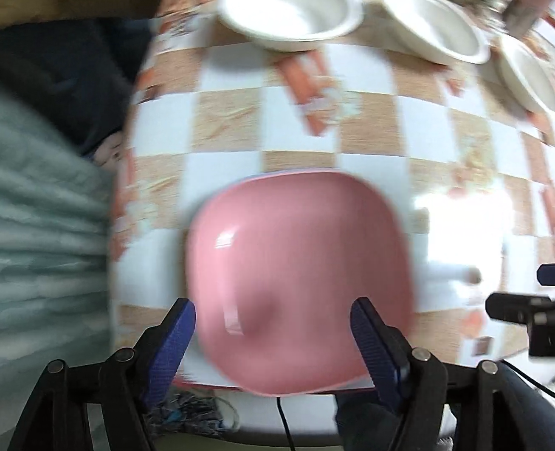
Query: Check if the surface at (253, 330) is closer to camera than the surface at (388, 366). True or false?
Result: False
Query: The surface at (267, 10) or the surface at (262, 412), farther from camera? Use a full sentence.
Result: Given the surface at (267, 10) and the surface at (262, 412), the farther one from the lens is the surface at (262, 412).
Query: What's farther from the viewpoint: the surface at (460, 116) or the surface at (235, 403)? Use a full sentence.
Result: Given the surface at (460, 116) and the surface at (235, 403), the farther one from the lens is the surface at (235, 403).
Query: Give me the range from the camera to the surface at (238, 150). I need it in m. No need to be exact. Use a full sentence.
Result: In camera coordinates, the surface at (238, 150) has a depth of 0.21 meters.
